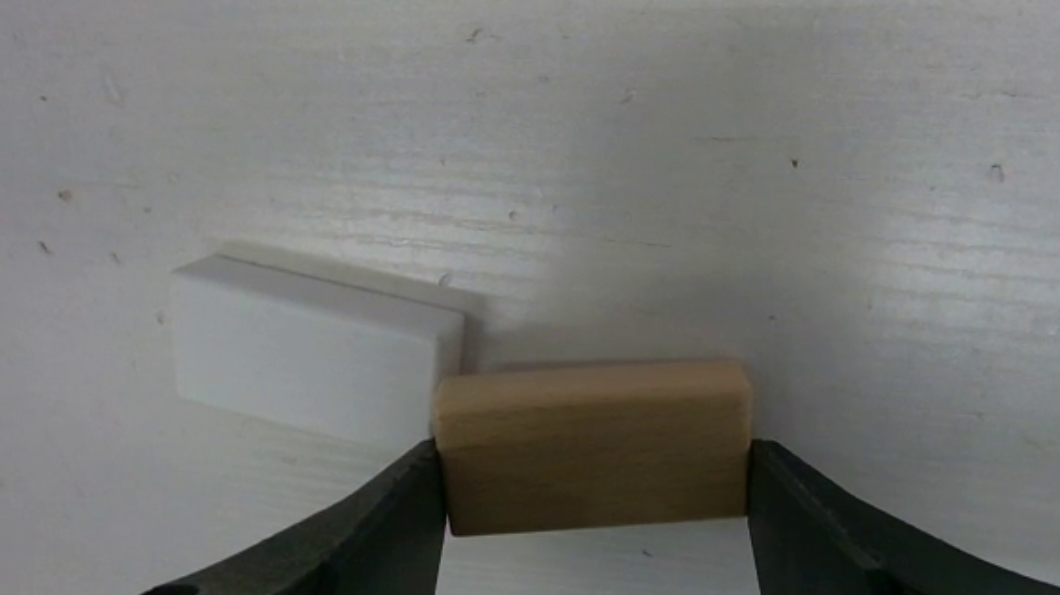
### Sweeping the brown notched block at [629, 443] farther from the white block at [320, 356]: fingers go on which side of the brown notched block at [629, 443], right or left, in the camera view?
left

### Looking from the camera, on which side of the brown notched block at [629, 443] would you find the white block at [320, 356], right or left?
left

